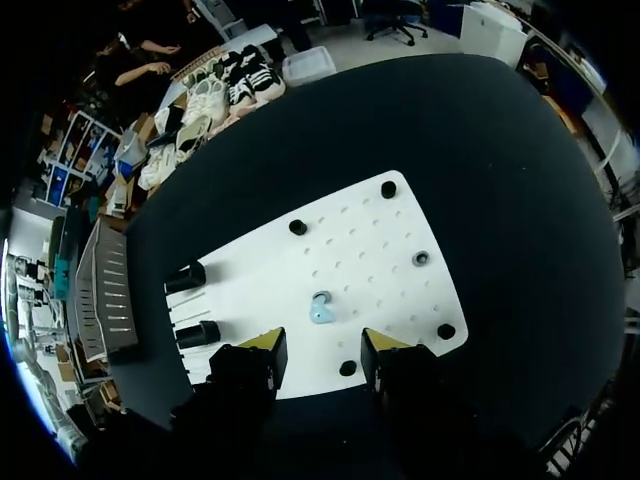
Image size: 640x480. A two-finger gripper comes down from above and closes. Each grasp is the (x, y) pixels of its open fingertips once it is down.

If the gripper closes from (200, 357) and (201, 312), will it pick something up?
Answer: Yes

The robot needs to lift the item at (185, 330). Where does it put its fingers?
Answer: [[199, 313], [211, 354]]

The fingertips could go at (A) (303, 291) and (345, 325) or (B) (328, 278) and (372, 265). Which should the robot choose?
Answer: A

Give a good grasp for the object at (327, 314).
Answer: [[305, 310], [348, 299]]

